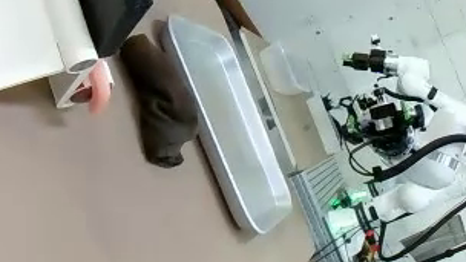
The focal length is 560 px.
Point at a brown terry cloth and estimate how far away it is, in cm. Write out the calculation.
Position in the image: (167, 112)
Edge pixels: (146, 37), (179, 165)
Size in the image = sqrt((179 - 146)^2 + (165 - 37)^2) = 132 px
Actual size: about 16.5 cm
Distance = focal length * actual size / size in the image = 560 * 16.5 / 132 = 70.0 cm
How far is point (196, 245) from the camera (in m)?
0.670
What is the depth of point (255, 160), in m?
0.967
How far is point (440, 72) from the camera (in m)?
3.561
